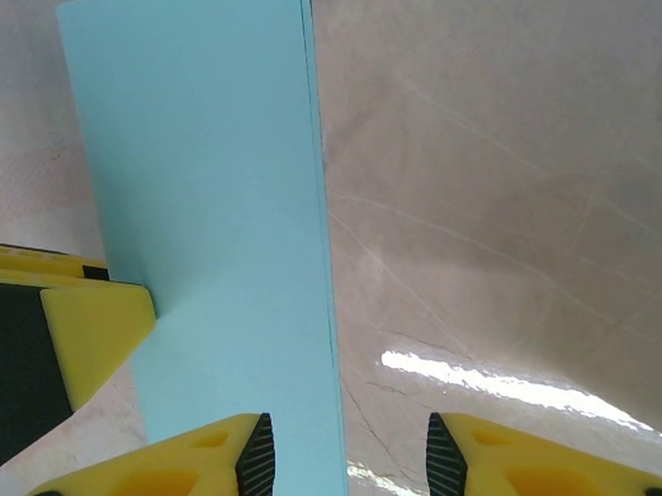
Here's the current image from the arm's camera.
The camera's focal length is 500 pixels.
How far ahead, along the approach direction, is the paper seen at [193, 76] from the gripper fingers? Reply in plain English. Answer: The forward offset of the paper seen at [193, 76] from the gripper's fingertips along the gripper's axis is 78 millimetres.
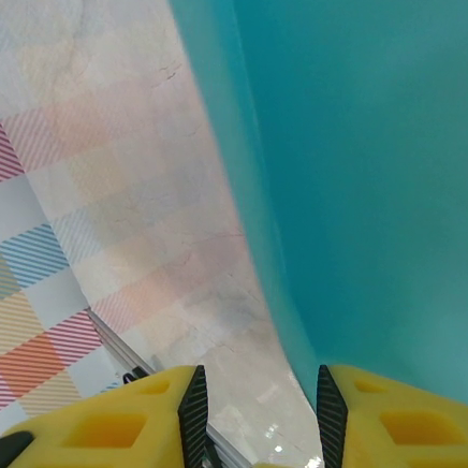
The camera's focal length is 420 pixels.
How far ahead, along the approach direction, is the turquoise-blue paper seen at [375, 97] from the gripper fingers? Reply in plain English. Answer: The forward offset of the turquoise-blue paper seen at [375, 97] from the gripper's fingertips along the gripper's axis is 51 millimetres.
